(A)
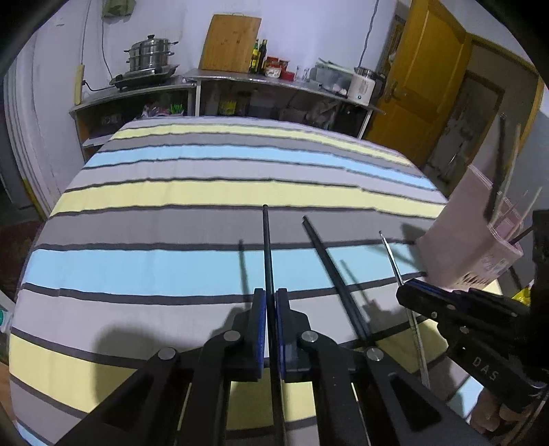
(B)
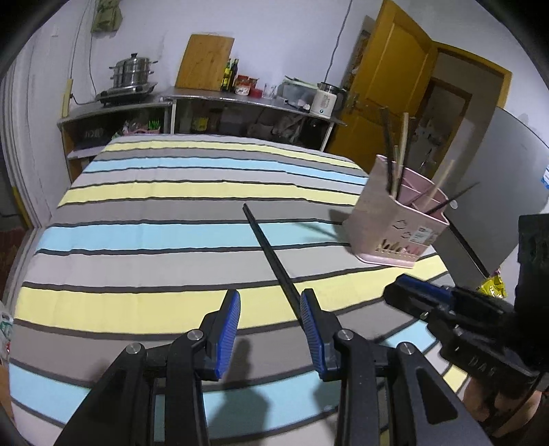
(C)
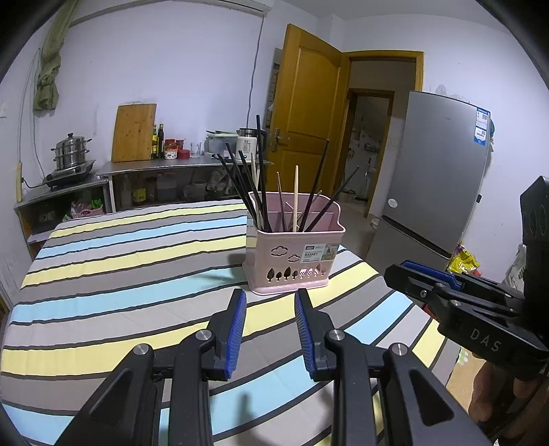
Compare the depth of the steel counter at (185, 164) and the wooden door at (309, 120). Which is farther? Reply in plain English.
The wooden door.

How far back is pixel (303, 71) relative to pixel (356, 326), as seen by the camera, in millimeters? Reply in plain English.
1004 millimeters farther.

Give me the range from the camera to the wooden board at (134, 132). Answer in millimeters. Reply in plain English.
Roughly 1135 millimeters.

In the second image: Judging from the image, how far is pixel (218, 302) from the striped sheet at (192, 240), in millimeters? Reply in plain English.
Around 90 millimeters.

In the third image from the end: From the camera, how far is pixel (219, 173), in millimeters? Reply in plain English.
Maybe 258 millimeters.

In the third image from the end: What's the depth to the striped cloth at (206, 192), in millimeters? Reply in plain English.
Around 230 millimeters.

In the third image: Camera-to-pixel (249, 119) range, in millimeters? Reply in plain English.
Around 1649 millimeters.

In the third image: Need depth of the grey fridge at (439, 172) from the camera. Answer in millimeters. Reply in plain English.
Its depth is about 752 millimeters.

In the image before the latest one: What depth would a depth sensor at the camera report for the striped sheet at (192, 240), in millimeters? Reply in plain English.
249 millimeters from the camera.

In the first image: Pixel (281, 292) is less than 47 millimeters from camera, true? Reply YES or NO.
NO

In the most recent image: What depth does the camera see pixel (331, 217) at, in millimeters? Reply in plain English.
Somewhere near 360 millimeters.

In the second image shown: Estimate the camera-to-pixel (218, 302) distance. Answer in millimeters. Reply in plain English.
I'd estimate 203 millimeters.

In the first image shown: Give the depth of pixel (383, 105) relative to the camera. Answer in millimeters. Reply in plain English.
The camera is 1065 millimeters from pixel (383, 105).

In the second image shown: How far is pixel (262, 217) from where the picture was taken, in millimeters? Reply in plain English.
The depth is 315 millimeters.

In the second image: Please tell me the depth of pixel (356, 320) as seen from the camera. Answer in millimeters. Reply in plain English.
About 223 millimeters.

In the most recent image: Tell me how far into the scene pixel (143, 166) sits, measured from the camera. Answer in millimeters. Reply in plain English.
1047 millimeters.

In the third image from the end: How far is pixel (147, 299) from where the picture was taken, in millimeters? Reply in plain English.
That's 140 millimeters.

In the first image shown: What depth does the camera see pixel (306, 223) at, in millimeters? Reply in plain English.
Estimated at 227 millimeters.

